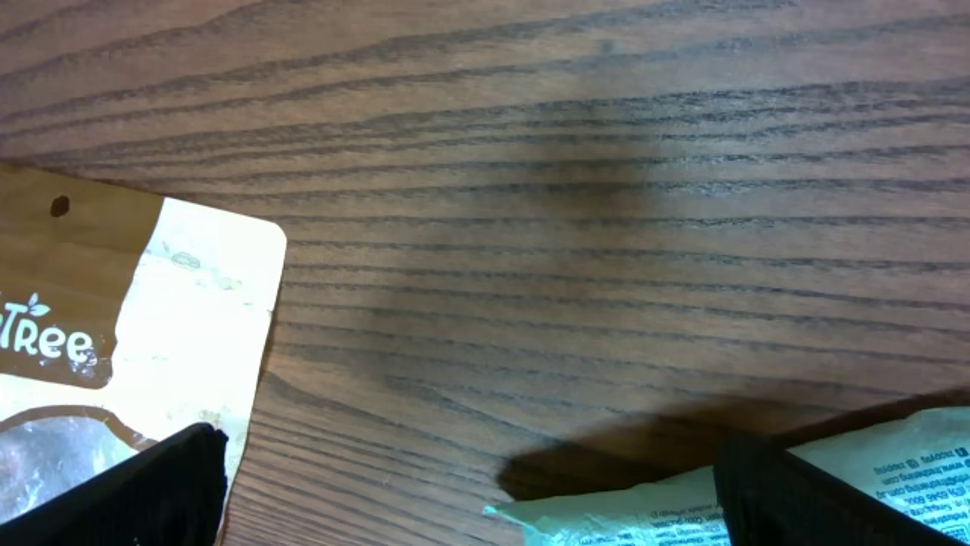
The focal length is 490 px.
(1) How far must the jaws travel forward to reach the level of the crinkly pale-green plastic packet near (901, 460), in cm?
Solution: 0.6
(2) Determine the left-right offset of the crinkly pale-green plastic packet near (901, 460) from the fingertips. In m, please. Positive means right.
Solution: +0.089
